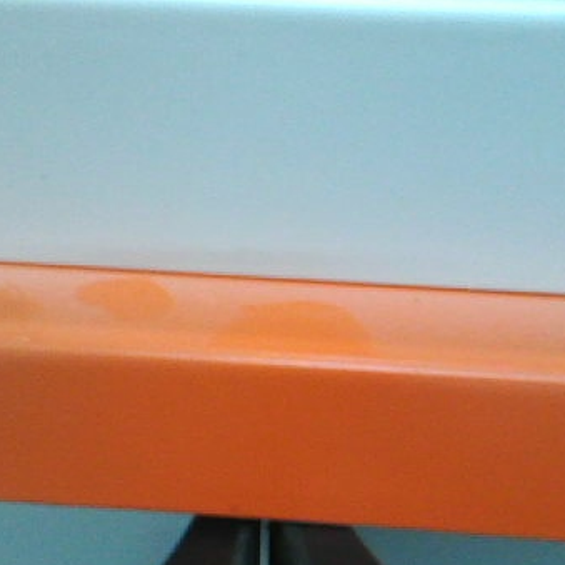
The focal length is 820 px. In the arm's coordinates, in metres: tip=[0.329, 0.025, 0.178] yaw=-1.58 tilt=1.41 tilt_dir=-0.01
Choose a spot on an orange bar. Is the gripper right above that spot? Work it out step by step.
Orange bar: pixel (257, 430)
Spot straight below the gripper: (259, 525)
Error right in the picture ~ -0.002 m
Error up in the picture ~ -0.013 m, ignoring height (the point only appears above the landing spot because of the viewpoint)
Picture right, in the arm's axes = (cos(yaw), sin(yaw)) = (cos(-1.58), sin(-1.58)) = (-0.009, -1.000)
Picture up, in the arm's axes = (-sin(yaw), cos(yaw)) = (1.000, -0.009)
Move = error right * picture right + error up * picture up = -0.002 * (-0.009, -1.000) + (-0.013) * (1.000, -0.009) = (-0.013, 0.002) m
Goal = tip + move = (0.329, 0.025) + (-0.013, 0.002) = (0.316, 0.027) m
Length of the move = sqrt((-0.013)**2 + 0.002**2) = 0.013 m
Lined up (within 0.02 m)? 0.013 < 0.02, so yes
